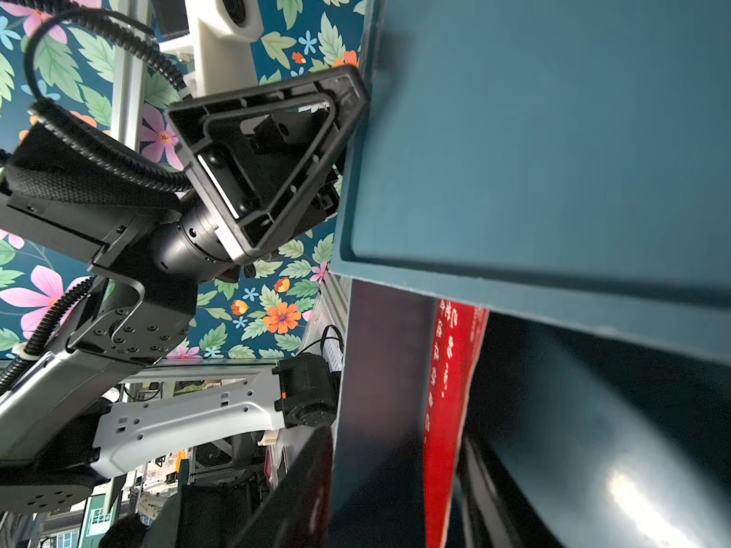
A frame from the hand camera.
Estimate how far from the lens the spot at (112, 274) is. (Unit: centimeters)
21 cm
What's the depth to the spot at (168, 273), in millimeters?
233 mm
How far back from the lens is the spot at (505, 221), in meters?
0.07 m
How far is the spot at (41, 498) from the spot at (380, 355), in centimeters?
39 cm
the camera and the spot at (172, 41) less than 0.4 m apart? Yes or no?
Yes
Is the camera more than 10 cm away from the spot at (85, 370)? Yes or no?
Yes
